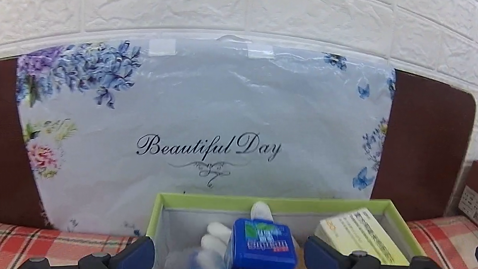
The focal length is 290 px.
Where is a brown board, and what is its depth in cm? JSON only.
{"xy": [426, 140], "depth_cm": 36.1}
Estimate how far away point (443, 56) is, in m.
0.32
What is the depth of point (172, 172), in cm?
34.3
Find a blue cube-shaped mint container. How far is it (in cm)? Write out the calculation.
Pixel: (260, 256)
Endpoints: (227, 265), (295, 251)
Size in the image = √((295 - 227)² + (265 - 251)²) = 69 px
Actual size ≈ 5.8 cm
Distance = focal length · actual size / size in the image = 290 · 5.8 / 69 = 24.4 cm
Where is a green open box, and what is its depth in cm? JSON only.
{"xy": [398, 221], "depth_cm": 28.4}
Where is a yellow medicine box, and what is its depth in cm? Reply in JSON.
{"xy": [364, 237], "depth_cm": 25.5}
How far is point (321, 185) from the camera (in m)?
0.37
